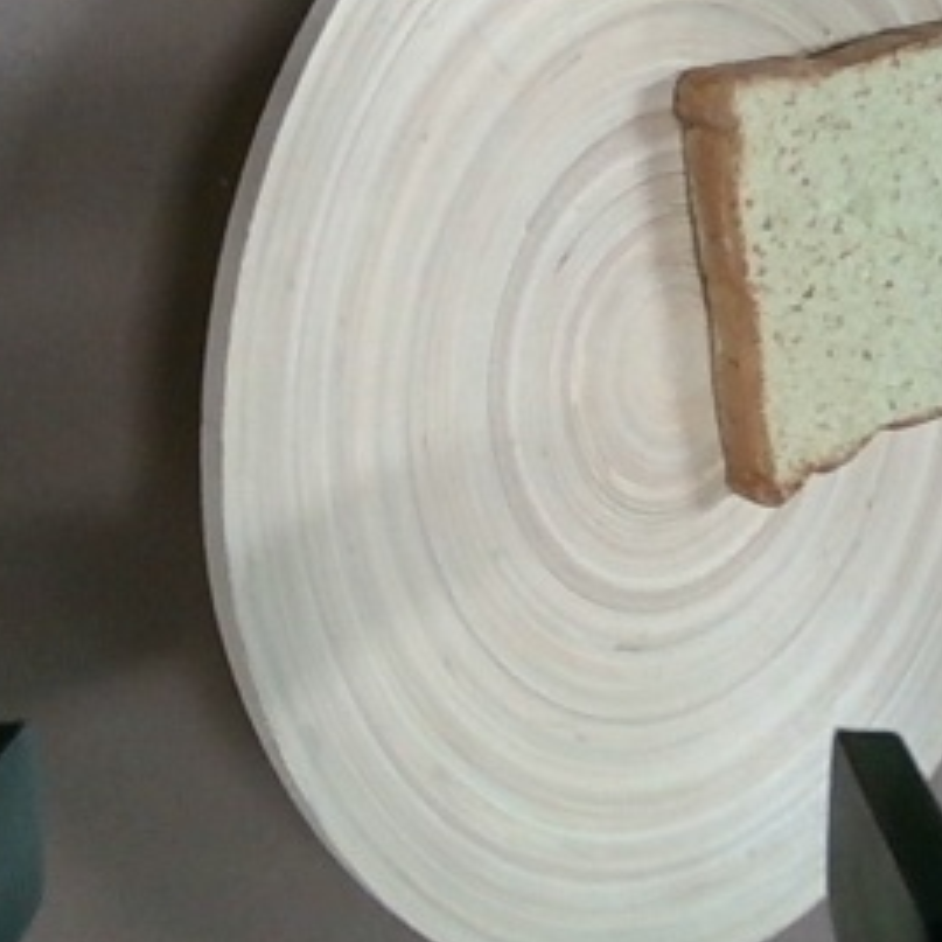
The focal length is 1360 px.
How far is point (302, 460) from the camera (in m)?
0.261
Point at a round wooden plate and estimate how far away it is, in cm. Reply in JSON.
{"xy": [551, 677], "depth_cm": 33.0}
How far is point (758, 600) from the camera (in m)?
0.384
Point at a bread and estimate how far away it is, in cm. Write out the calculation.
Location: (901, 194)
Opposite edges: (888, 33), (938, 414)
Apparent span = √((938 - 888)² + (414 - 33)²) = 384 px
True span ≈ 11.1 cm
Depth = focal length · true span / apparent span = 1360 · 11.1 / 384 = 39.3 cm
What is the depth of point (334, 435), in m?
0.272
